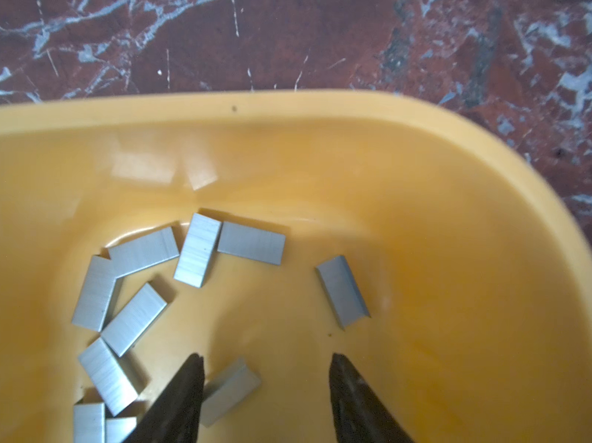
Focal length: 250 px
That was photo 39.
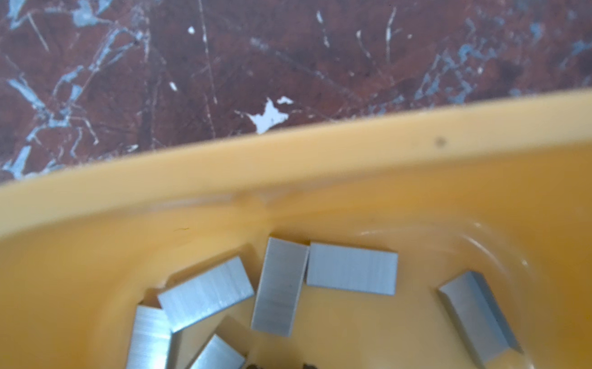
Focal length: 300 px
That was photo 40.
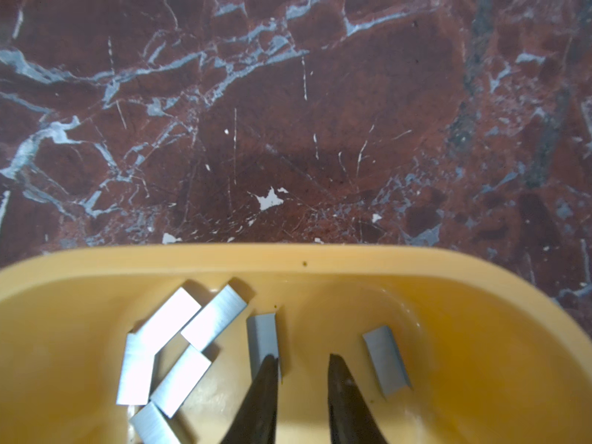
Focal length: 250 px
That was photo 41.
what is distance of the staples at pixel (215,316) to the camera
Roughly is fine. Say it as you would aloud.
one hundred nine millimetres
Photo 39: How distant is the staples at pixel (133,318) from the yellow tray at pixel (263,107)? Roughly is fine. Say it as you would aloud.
ninety-four millimetres
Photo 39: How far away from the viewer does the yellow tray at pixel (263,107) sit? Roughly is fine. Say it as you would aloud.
fifty-one millimetres
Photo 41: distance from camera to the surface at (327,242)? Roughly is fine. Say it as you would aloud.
one hundred nineteen millimetres
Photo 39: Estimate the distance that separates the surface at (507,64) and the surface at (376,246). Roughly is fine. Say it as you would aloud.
one hundred thirteen millimetres
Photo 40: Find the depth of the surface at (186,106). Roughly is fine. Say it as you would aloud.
one hundred two millimetres
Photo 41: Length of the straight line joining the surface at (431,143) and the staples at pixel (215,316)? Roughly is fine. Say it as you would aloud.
one hundred twenty-seven millimetres
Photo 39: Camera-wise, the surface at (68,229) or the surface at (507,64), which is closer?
the surface at (68,229)
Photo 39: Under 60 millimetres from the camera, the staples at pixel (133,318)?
nope
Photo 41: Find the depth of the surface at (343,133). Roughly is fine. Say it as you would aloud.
one hundred twenty-three millimetres
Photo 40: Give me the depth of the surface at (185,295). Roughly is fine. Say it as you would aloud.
eighty-nine millimetres
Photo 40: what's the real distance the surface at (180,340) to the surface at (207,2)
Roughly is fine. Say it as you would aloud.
one hundred four millimetres
